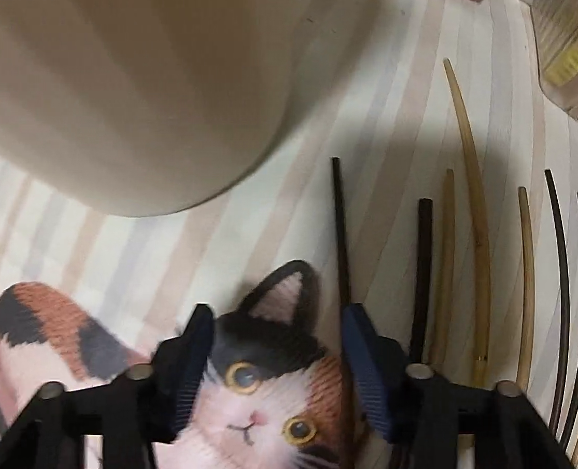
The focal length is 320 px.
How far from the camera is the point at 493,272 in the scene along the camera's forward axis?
14.6 centimetres

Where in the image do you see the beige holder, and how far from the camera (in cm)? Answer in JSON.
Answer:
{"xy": [94, 31], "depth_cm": 4.8}

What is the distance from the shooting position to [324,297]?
0.147m

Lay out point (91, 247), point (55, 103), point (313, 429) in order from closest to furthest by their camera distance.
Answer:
1. point (55, 103)
2. point (313, 429)
3. point (91, 247)

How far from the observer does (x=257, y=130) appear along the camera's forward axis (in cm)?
13.6

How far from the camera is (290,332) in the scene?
14.5 centimetres

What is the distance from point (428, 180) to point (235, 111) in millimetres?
106

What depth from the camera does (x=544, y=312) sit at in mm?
139

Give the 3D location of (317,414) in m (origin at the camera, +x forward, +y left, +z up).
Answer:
(0.136, -0.014, -0.087)

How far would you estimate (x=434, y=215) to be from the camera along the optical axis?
0.153 meters

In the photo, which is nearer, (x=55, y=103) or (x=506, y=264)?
(x=55, y=103)

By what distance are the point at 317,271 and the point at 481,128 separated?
0.443 ft

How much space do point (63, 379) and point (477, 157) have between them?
0.279m

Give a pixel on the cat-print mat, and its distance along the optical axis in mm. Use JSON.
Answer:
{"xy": [265, 372], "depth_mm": 141}

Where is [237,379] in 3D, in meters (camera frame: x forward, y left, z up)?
(0.141, 0.024, -0.070)

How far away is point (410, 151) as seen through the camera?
0.160m

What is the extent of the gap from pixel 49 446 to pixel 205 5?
0.113 metres

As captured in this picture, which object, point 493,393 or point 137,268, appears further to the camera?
point 137,268

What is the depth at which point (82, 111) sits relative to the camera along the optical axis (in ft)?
0.218
